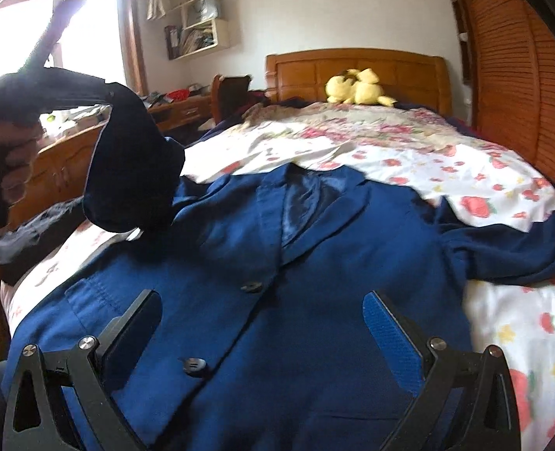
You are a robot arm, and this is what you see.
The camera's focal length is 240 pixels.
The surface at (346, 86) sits 49.9 inches from the camera.
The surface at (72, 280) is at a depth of 8.6 inches.
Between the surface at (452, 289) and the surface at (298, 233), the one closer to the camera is the surface at (452, 289).
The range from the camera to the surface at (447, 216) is 10.6 inches.
